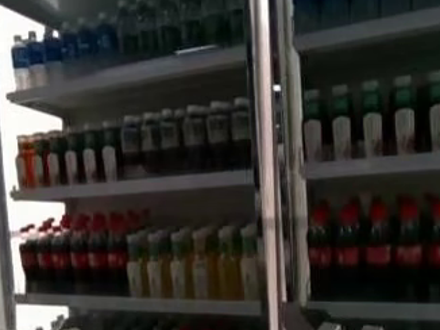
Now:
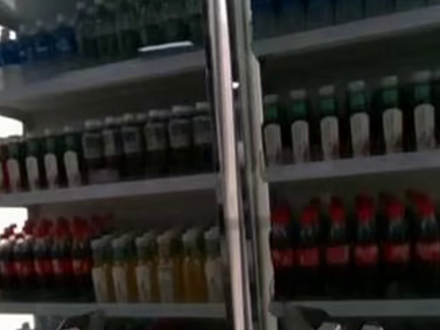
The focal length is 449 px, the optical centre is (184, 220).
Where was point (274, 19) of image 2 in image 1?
[317, 13]
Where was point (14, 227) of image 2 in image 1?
[52, 221]
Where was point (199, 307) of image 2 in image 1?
[233, 304]
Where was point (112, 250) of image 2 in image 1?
[147, 245]
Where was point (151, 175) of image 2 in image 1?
[188, 170]
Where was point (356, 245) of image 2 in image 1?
[399, 245]
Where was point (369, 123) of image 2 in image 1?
[414, 119]
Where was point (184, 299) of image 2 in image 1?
[219, 296]
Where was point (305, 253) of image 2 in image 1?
[344, 253]
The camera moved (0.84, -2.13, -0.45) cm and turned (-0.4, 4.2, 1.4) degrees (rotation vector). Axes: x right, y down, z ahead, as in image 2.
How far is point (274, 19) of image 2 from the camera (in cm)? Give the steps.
Same point in image 1: (317, 13)
Lens distortion: small
Corrected for the turn = (317, 13) rotated by (0.4, -4.2, -1.4) degrees = (277, 10)
Parallax in y = 10 - 19 = -9 px, too small to triangulate
Depth ≈ 117.6 cm
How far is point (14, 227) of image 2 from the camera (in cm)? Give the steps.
Same point in image 1: (52, 221)
Lens distortion: small
Corrected for the turn = (52, 221) rotated by (0.4, -4.2, -1.4) degrees = (15, 222)
Parallax in y = 222 - 227 = -5 px, too small to triangulate
Depth ≈ 162.2 cm
